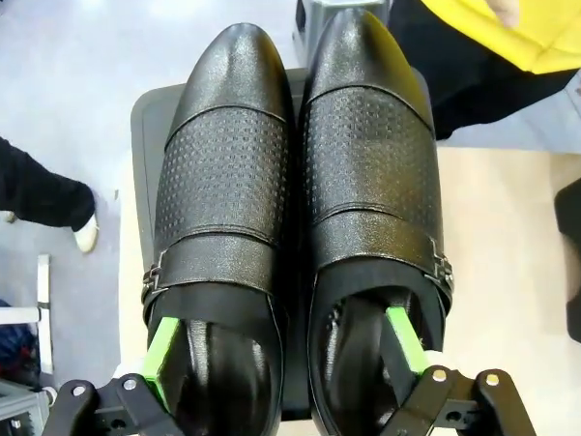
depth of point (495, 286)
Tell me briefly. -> Roughly 30.8 centimetres from the viewpoint.
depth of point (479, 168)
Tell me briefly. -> Roughly 33.4 centimetres from the viewpoint.
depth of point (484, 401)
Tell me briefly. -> Roughly 8.2 centimetres from the viewpoint.
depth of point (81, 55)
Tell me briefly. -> Roughly 145.0 centimetres from the viewpoint.
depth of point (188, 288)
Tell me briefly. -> Roughly 13.4 centimetres from the viewpoint.
